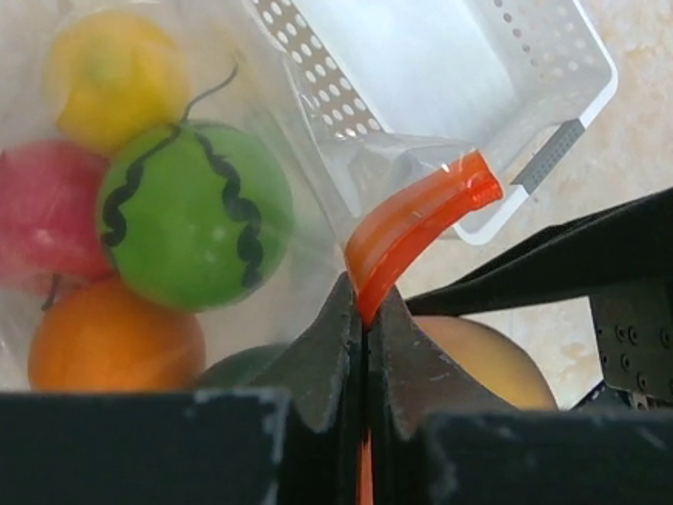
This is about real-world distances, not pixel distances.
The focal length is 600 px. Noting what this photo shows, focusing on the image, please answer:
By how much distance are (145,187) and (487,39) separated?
1.180 ft

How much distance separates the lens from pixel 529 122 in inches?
19.11

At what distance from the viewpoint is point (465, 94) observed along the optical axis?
1.578ft

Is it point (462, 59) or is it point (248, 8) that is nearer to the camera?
point (248, 8)

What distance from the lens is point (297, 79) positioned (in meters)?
0.381

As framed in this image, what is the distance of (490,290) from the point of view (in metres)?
0.177

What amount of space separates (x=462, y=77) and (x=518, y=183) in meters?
0.126

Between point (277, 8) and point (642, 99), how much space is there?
1.389 feet

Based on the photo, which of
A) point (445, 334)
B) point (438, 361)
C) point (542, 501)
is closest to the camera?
point (542, 501)

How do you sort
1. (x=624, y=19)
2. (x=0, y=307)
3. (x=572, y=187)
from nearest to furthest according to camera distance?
(x=0, y=307) → (x=572, y=187) → (x=624, y=19)

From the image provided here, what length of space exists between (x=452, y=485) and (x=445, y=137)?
0.459m

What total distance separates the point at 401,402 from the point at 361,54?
39.9 centimetres

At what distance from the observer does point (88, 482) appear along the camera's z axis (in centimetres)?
3.3

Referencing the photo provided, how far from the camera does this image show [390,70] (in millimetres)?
449

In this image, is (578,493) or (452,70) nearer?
(578,493)

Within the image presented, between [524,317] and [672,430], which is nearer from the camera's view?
[672,430]

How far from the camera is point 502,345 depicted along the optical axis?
170mm

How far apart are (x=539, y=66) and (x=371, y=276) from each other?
42.4cm

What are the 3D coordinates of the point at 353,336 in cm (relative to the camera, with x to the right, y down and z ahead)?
(0.3, 1.4, 10.5)

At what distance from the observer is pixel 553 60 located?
1.552 ft

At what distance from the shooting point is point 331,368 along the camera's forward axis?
0.090 m

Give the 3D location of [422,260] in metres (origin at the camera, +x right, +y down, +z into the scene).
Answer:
(0.066, 0.006, 0.461)

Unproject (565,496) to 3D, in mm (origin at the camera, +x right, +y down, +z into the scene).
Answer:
(12, 12, 31)
